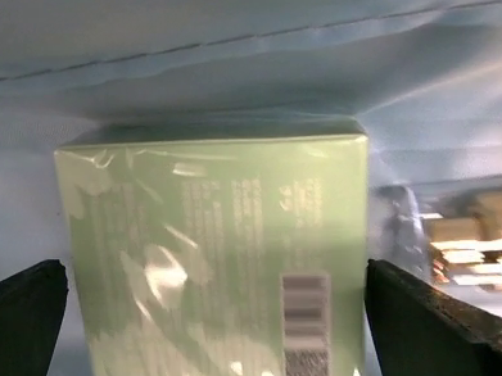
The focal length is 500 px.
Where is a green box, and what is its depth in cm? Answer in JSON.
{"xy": [218, 236], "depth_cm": 13.1}
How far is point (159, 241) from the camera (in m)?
0.134
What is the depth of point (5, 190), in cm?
16.8
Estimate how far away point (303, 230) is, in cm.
12.8
